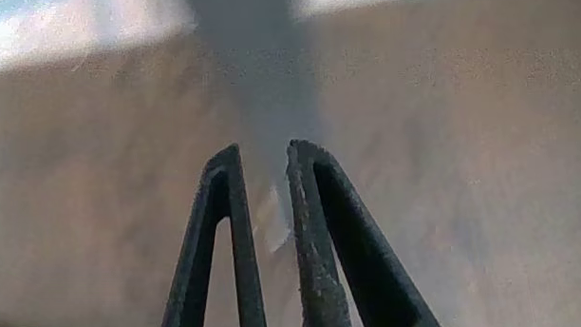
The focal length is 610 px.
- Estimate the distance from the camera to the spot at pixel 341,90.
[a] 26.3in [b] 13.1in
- a
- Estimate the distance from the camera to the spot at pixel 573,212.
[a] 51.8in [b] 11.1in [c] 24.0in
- c
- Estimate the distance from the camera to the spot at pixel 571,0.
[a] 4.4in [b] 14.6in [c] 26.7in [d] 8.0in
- c
